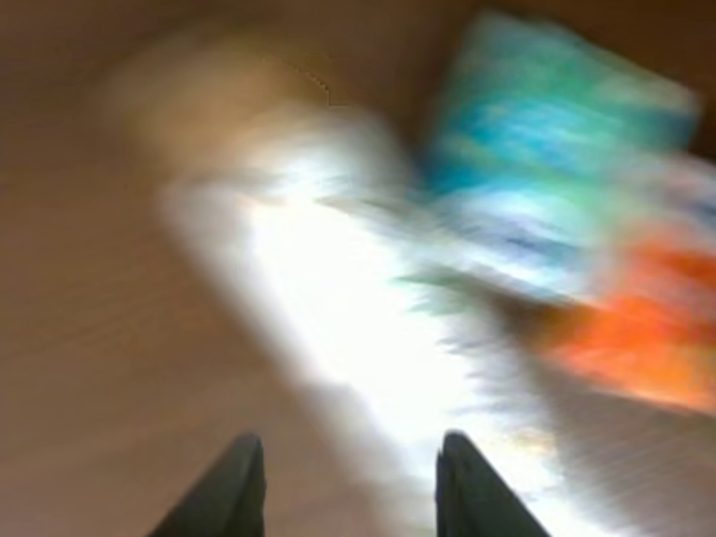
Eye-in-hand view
distance camera to the point at (x=515, y=281) = 18.0 centimetres
distance camera to the point at (x=373, y=108) = 20.2 centimetres
distance camera to the point at (x=278, y=348) = 20.7 centimetres
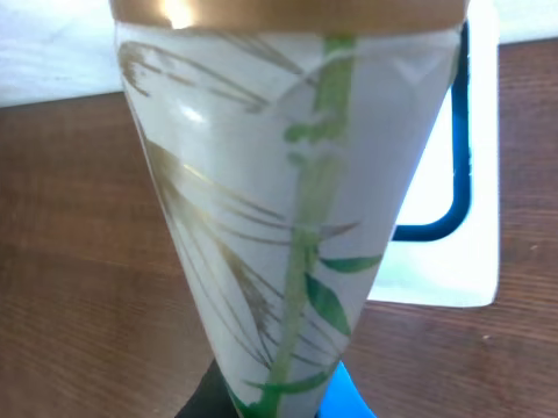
distance camera to the point at (x=119, y=324) = 27.9 centimetres
distance camera to the point at (x=528, y=209) = 18.1 centimetres
distance camera to the point at (x=500, y=269) = 18.0 centimetres
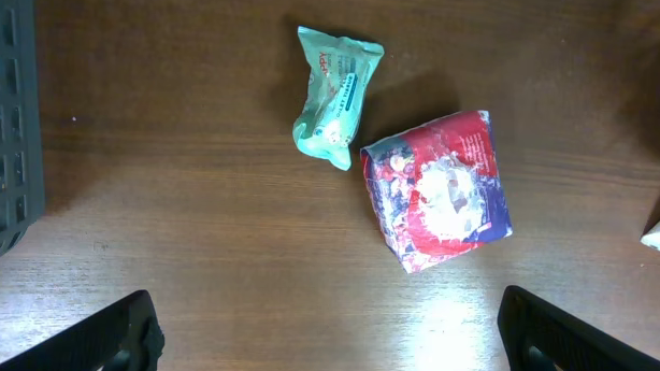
distance camera to the point at (x=81, y=22) = 31.5 centimetres
distance camera to the point at (x=112, y=87) = 32.8 centimetres
distance camera to the point at (x=304, y=333) = 39.9 centimetres
